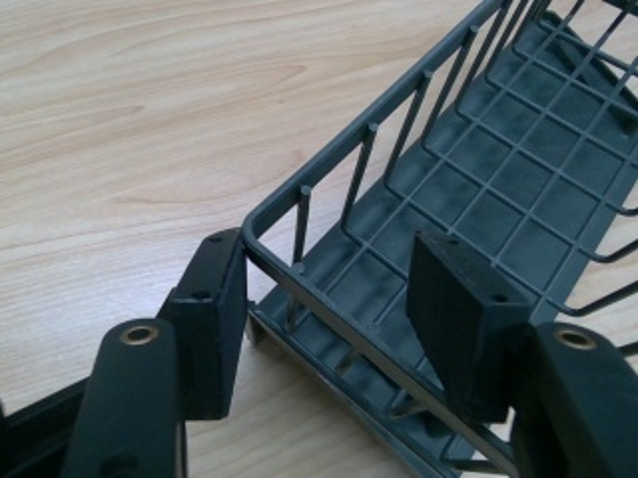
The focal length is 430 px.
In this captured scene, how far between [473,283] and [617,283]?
7.23 inches

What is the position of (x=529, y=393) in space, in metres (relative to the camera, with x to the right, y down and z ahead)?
(0.034, 0.025, 0.072)

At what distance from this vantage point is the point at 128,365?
2.32 inches

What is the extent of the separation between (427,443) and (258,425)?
0.215ft

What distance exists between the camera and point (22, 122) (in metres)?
0.224

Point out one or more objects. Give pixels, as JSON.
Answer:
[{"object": "basket", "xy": [501, 170]}]

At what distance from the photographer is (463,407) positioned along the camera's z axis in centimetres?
7.9

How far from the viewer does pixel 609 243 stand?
9.01 inches

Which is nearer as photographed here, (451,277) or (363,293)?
(451,277)

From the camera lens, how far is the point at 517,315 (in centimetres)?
7.4

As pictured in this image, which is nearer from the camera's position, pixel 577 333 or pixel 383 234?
pixel 577 333

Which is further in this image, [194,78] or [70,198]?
[194,78]

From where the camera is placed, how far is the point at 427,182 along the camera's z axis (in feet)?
0.722

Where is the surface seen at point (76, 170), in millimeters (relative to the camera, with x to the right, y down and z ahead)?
(-126, -36, 215)

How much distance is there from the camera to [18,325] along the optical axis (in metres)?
0.177

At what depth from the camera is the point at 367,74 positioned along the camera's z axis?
0.267m

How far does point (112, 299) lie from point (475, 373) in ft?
0.535
